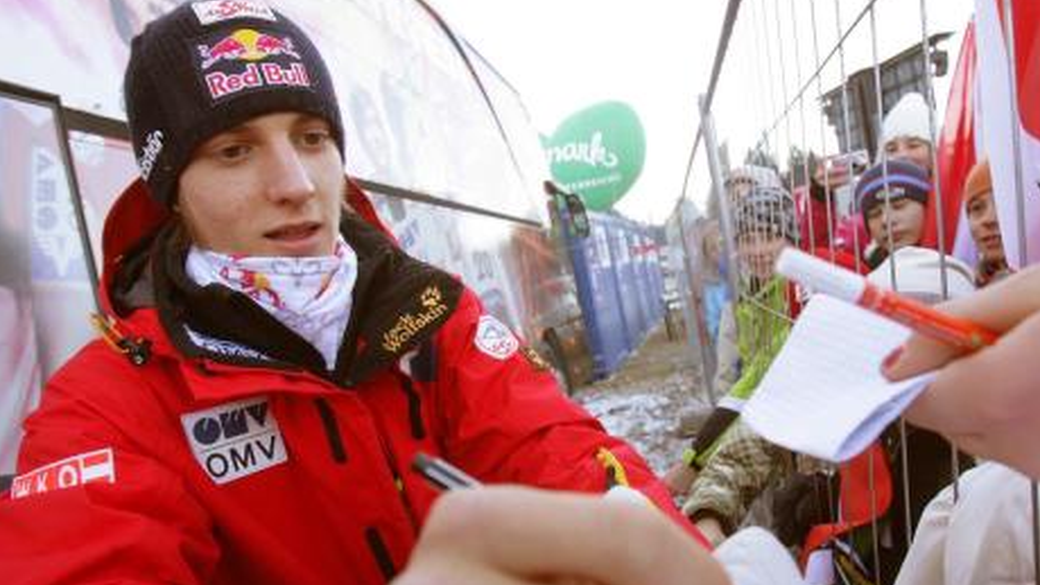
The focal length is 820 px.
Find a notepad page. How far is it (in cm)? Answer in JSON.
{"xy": [833, 382], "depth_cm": 46.0}
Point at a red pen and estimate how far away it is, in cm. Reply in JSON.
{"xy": [882, 301], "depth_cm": 40.8}
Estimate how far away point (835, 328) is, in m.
0.48
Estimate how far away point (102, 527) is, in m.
0.66
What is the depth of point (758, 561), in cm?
41.9
